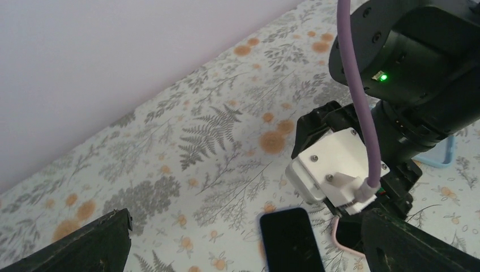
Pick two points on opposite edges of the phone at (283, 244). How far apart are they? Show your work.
Real size ≈ 6.9 cm
Opposite edges: (264, 248), (314, 238)
Size in pixels = √((314 - 264)² + (248 - 238)²) = 51 px
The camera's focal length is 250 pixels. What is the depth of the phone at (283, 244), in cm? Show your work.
Depth = focal length · real size / size in pixels = 250 · 6.9 / 51 = 33.8 cm
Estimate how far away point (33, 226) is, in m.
0.39
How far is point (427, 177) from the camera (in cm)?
37.1
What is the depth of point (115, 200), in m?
0.40
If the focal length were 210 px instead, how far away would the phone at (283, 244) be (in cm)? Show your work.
Depth = focal length · real size / size in pixels = 210 · 6.9 / 51 = 28.4 cm
